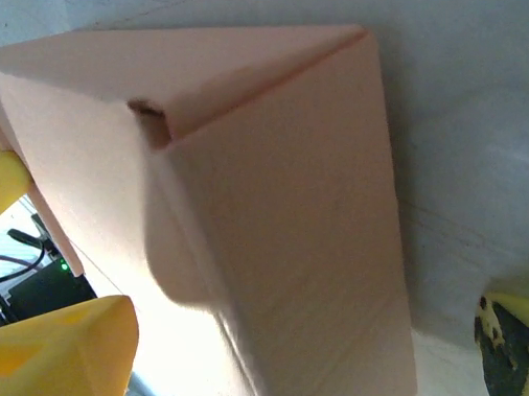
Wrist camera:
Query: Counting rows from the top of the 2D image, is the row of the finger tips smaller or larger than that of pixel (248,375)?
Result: Smaller.
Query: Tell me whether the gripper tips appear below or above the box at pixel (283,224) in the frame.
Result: Below.
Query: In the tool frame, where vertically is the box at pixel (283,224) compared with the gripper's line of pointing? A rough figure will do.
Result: 0.03 meters up.
